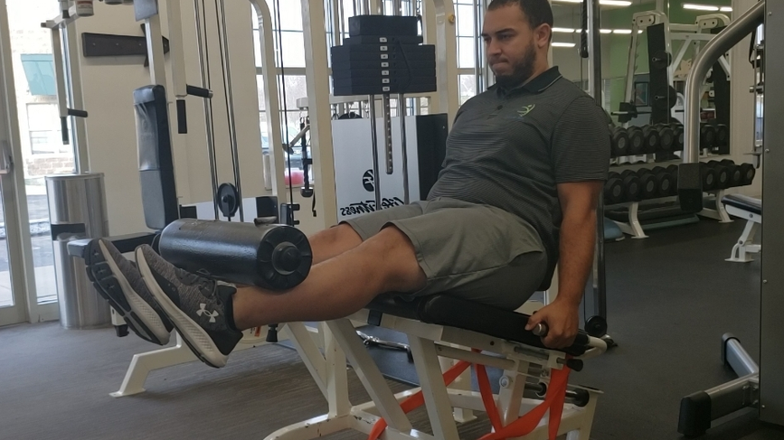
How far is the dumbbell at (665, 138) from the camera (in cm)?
590.2
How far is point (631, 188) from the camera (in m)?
5.617
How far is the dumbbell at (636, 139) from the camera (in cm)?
573.4
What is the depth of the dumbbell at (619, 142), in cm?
560.9
